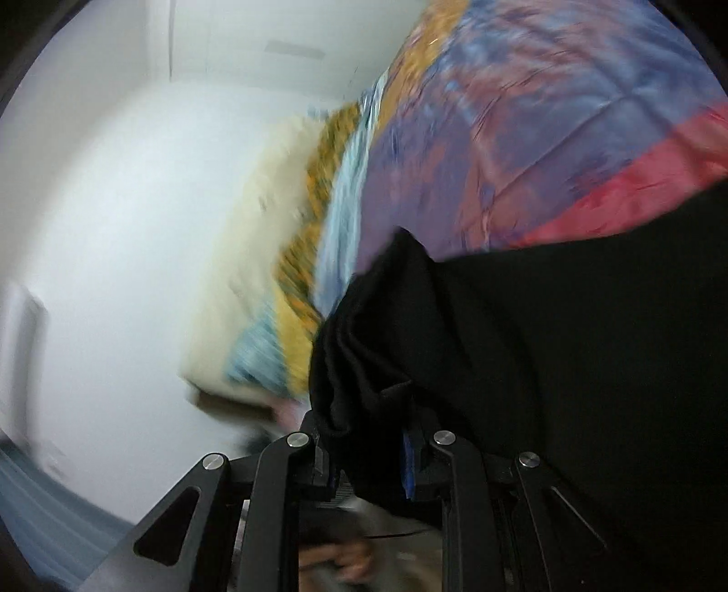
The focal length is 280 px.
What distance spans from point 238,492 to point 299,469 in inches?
0.78

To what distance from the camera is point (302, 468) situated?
72mm

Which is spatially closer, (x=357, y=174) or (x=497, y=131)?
(x=497, y=131)

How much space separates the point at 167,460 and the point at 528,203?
1586 millimetres

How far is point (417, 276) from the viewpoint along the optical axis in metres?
0.16

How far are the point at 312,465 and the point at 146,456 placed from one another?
155.2 cm

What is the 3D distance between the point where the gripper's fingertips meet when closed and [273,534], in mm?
90

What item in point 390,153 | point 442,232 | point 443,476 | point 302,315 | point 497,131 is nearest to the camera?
point 443,476

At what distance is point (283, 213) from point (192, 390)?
3.068 feet

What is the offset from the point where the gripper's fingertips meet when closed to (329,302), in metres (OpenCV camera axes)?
(-0.106, -0.065, 0.659)

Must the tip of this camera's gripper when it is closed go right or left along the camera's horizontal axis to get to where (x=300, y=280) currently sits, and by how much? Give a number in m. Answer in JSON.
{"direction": "left", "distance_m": 0.227}

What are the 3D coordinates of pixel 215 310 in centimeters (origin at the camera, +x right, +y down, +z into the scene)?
(-65.0, -0.9, 108.1)

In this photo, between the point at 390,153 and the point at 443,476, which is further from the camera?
the point at 390,153

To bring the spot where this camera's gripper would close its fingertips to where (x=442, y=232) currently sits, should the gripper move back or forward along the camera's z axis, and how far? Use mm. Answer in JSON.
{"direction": "forward", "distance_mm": 173}

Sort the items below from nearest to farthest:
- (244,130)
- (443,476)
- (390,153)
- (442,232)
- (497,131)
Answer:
(443,476) < (497,131) < (442,232) < (390,153) < (244,130)

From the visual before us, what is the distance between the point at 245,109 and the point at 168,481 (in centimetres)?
244.4

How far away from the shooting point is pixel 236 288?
111.2cm

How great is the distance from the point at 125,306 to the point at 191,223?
56.5 centimetres

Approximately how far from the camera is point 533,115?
0.17 m

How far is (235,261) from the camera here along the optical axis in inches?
44.75

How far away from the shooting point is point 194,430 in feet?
3.48

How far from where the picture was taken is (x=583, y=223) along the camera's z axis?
12.6 centimetres

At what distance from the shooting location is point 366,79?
1.62 meters

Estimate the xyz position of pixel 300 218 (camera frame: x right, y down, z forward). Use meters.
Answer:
(-0.313, -0.442, 1.237)

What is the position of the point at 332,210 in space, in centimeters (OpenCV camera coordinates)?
(-11.5, -33.8, 88.4)

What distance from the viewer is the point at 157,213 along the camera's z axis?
3.870 feet

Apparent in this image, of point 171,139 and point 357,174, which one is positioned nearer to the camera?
point 357,174
